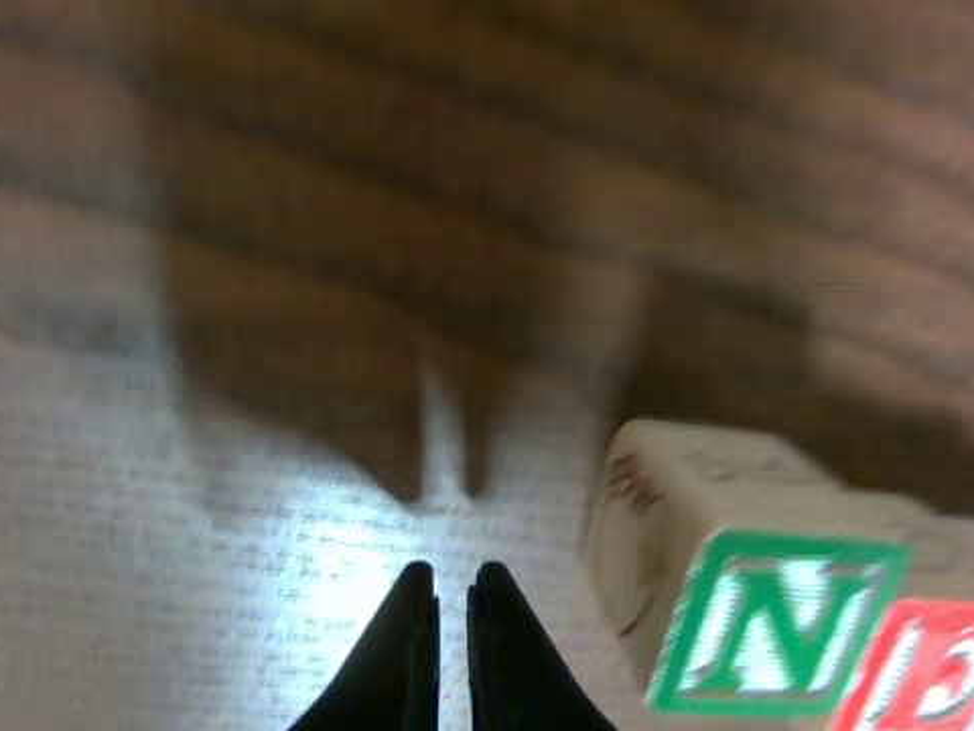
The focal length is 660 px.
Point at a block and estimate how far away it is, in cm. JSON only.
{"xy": [747, 567], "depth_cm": 7.9}
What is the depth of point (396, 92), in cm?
8.4
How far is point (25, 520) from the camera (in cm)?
9.8
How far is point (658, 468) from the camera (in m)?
0.092
